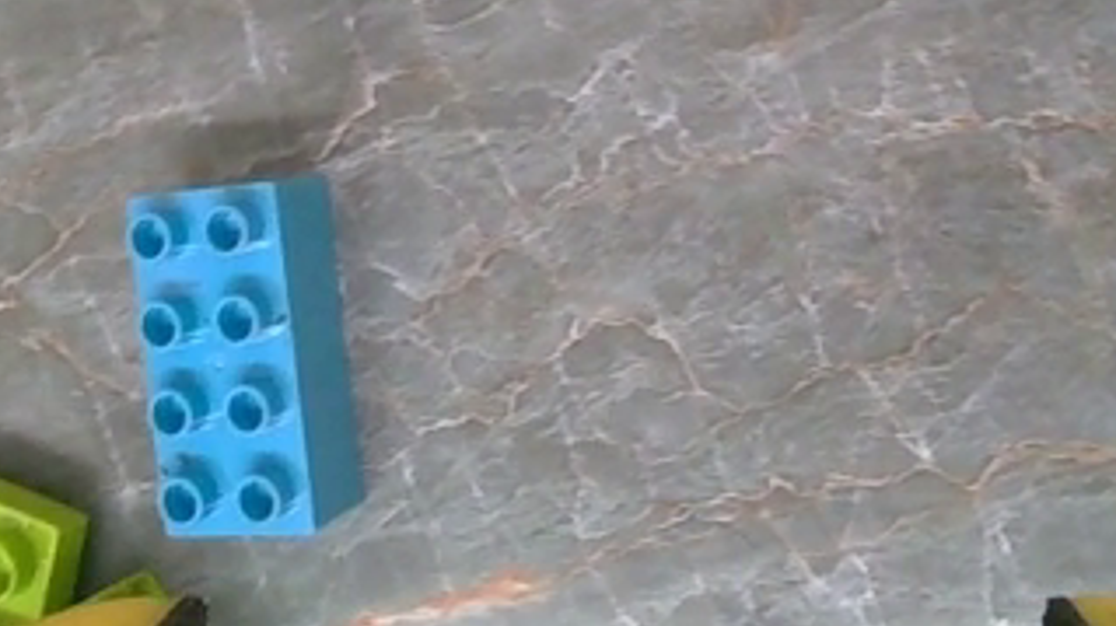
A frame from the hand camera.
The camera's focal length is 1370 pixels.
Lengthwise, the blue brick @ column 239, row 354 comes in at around 62 mm.
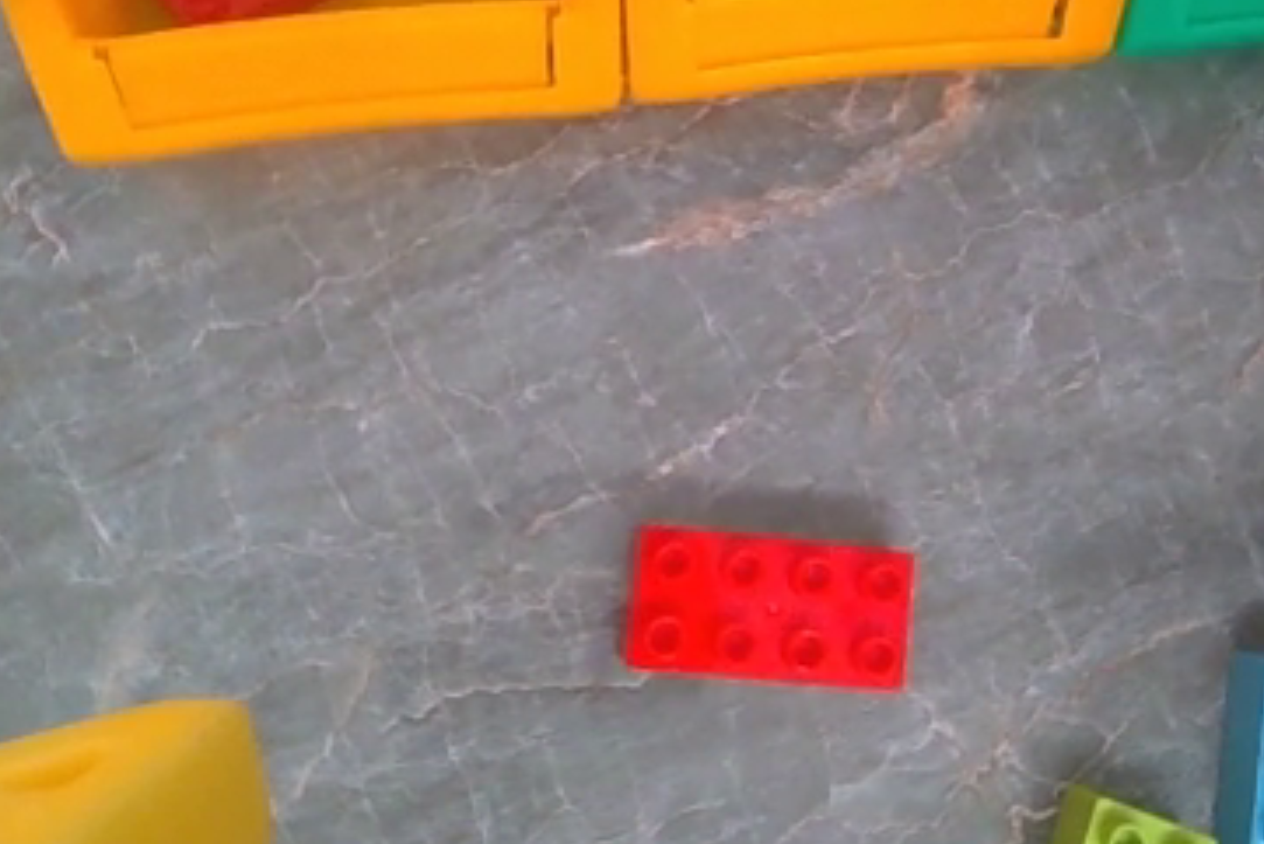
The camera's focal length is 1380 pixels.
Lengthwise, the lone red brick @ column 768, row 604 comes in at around 65 mm.
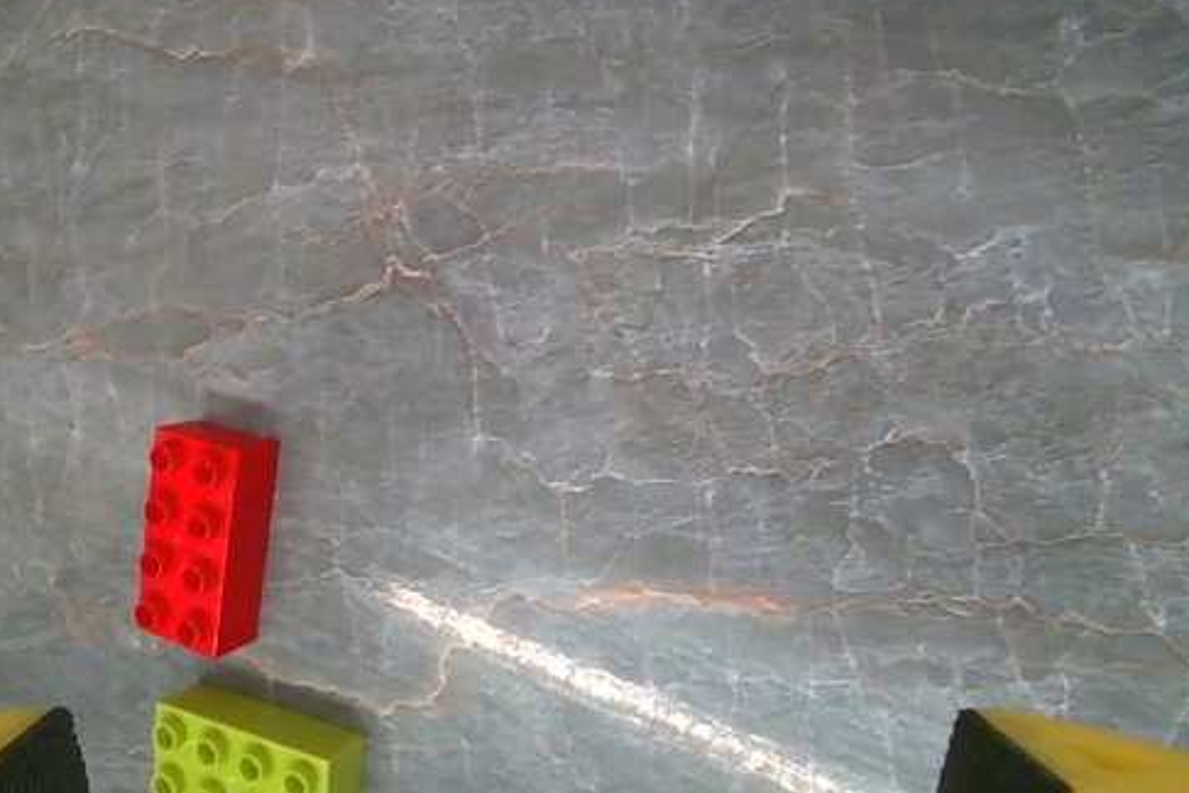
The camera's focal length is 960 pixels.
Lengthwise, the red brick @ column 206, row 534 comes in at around 66 mm.
